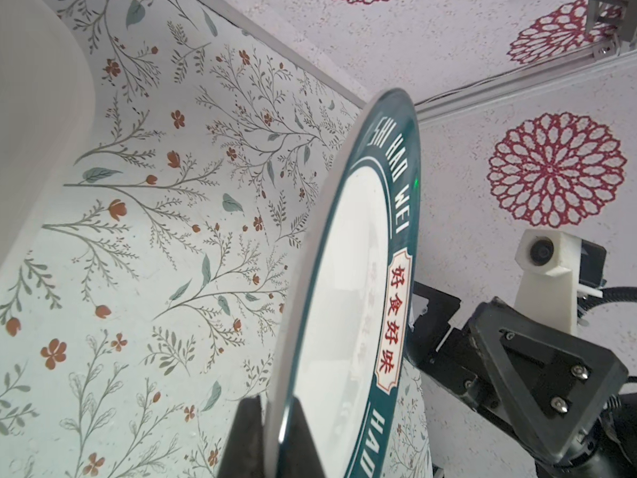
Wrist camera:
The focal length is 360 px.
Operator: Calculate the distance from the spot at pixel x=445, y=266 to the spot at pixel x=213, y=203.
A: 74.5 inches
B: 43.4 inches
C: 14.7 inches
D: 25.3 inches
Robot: D
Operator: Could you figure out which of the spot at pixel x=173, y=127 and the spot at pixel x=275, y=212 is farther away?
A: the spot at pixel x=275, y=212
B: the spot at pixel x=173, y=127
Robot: A
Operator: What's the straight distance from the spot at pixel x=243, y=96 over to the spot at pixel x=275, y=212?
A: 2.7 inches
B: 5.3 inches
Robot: B
